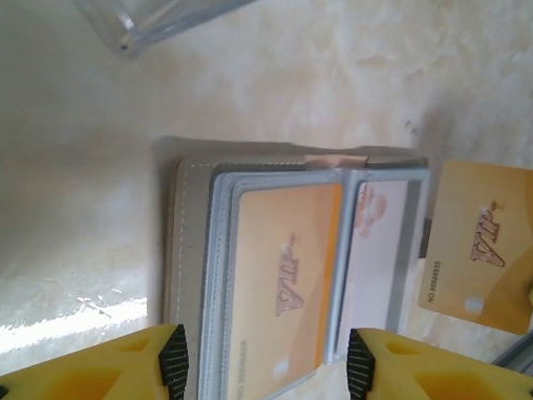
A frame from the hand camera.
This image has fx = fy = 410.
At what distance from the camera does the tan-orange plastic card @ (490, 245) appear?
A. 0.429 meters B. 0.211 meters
B. 0.211 meters
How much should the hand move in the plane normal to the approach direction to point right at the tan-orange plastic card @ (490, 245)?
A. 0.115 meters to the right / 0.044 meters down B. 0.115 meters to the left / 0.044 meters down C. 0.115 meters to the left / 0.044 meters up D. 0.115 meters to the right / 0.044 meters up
A. 0.115 meters to the right / 0.044 meters down
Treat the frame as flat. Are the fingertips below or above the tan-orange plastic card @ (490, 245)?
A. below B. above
A. below
